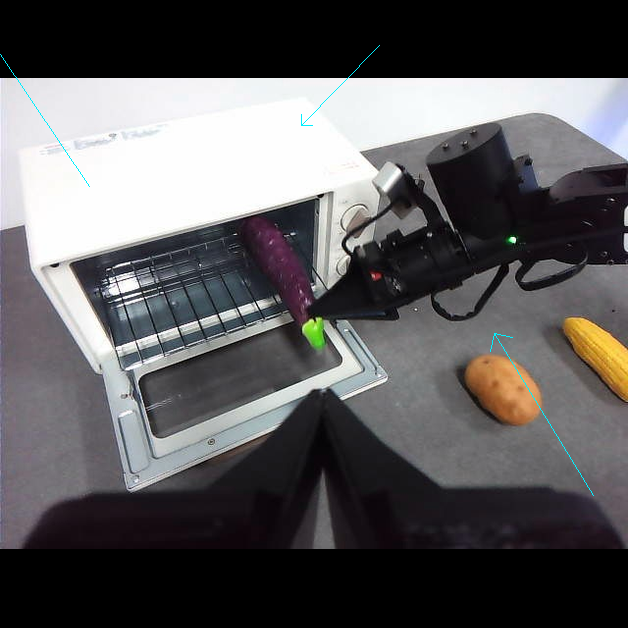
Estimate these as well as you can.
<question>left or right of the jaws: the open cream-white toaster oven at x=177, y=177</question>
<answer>Left.</answer>
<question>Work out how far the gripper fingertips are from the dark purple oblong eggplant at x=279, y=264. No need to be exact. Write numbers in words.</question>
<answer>Sixteen inches.</answer>
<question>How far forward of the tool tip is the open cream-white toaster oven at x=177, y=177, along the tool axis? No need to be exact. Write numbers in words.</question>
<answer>Fifteen inches.</answer>
